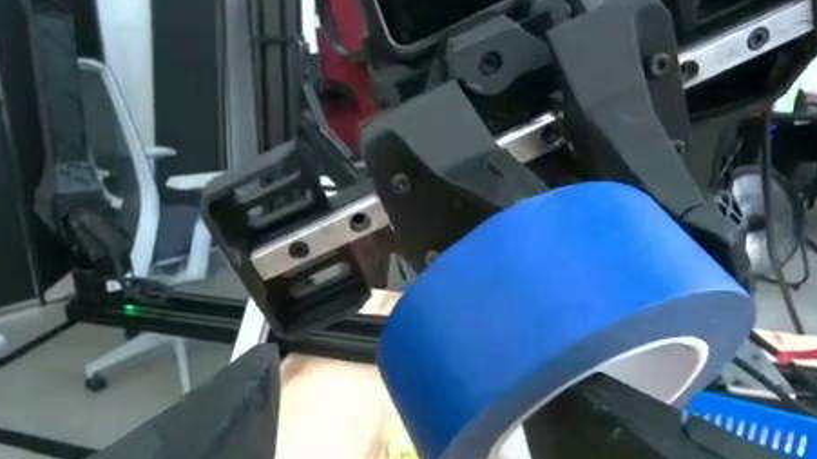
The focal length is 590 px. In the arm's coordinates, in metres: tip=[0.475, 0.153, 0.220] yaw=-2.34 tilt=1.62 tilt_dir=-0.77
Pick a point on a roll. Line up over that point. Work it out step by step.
Roll: at (578, 289)
Going straight down, the gripper lands: below the image
Offset right in the image ≈ 0.022 m
Offset up in the image ≈ -0.020 m (measured parallel to the ground, though from here the point appears above the landing spot)
Image right, in the arm's axes = (cos(yaw), sin(yaw)) = (cos(-2.34), sin(-2.34)) = (-0.696, -0.718)
Image up, in the arm's axes = (-sin(yaw), cos(yaw)) = (0.718, -0.696)
Move = offset right × image right + offset up × image up = 0.022 × (-0.696, -0.718) + (-0.020) × (0.718, -0.696) = (-0.030, -0.002) m
New position = tip + move = (0.475, 0.153) + (-0.030, -0.002) = (0.445, 0.151) m
Length of the move = √((-0.030)² + (-0.002)²) = 0.030 m
Already lined up (within 0.02 m)? 0.030 ≥ 0.02, so no
